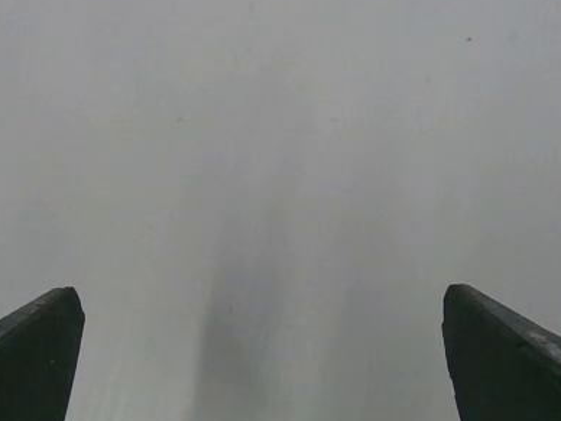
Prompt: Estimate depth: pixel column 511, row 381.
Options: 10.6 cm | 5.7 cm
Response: 10.6 cm

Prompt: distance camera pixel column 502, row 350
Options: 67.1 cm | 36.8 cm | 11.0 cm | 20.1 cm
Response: 11.0 cm

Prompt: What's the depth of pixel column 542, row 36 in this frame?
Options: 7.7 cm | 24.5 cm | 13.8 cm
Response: 24.5 cm

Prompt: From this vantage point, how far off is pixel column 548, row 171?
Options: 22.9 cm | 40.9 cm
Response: 22.9 cm

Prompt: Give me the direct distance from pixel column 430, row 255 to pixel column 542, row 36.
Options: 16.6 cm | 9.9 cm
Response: 9.9 cm

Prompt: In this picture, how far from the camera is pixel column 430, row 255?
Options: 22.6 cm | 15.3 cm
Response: 22.6 cm

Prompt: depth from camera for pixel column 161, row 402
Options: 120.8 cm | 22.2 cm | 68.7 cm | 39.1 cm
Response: 22.2 cm

